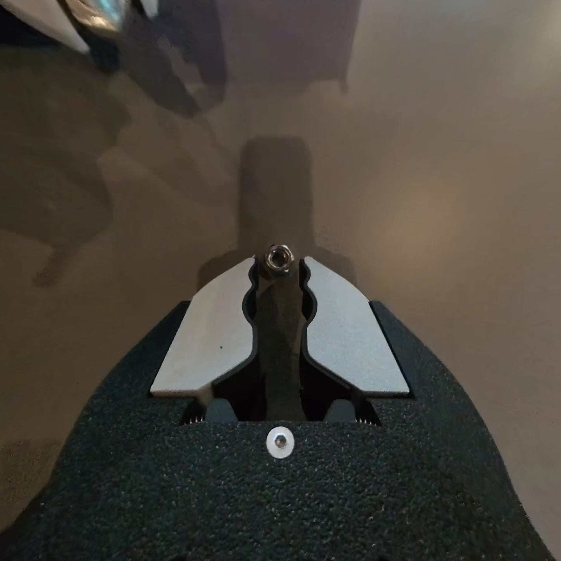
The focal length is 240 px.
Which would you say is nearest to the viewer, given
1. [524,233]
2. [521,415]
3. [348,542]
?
[348,542]

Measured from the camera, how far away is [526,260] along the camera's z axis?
162mm

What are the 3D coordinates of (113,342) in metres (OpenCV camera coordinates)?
(-0.096, 0.036, 0.136)

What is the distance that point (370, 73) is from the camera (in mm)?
183

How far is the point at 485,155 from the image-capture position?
17.6 centimetres

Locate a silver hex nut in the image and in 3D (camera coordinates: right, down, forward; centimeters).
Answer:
(277, 261), at (-0.2, -1.1, 14.3)

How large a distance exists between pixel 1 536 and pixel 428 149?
0.337 meters

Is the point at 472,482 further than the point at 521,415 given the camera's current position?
No

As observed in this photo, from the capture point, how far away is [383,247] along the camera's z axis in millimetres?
157

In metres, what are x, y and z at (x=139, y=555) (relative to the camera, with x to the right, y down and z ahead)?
(-0.021, 0.042, 0.036)

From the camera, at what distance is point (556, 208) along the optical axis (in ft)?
0.560

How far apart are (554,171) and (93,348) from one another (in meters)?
0.338

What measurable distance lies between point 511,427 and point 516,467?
0.021 m

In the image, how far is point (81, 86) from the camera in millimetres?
165

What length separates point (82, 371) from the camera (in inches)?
5.20

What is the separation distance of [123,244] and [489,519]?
18.2 centimetres

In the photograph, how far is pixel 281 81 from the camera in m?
0.177

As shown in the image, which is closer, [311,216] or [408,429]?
[408,429]
